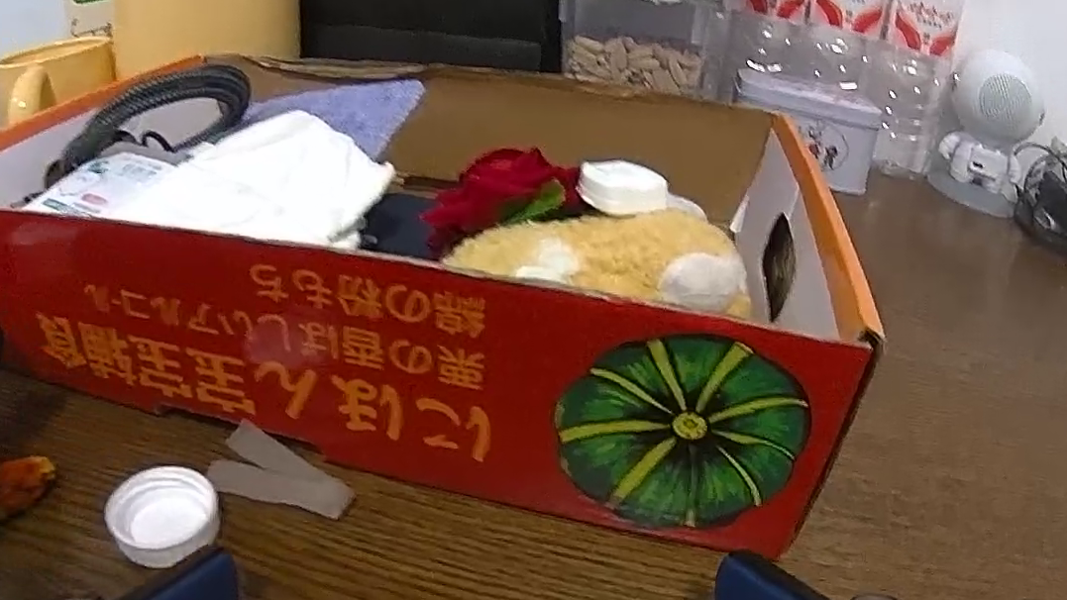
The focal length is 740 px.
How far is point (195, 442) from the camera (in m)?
0.21
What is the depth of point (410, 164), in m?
0.39
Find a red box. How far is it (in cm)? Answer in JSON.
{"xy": [595, 409], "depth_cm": 17.0}
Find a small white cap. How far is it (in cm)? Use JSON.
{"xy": [160, 516], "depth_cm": 17.7}
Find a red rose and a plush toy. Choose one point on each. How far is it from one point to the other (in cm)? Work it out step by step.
Red rose: pixel (513, 185), depth ≈ 22.9 cm
Plush toy: pixel (673, 257), depth ≈ 20.8 cm
Difference in the image plane ≈ 5.3 cm
Depth difference = 22.9 − 20.8 = 2.1 cm
Straight-line distance = √(difference in the image plane² + depth difference²) = √(5.3² + 2.1²) = 5.7 cm
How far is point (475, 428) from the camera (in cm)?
18.4
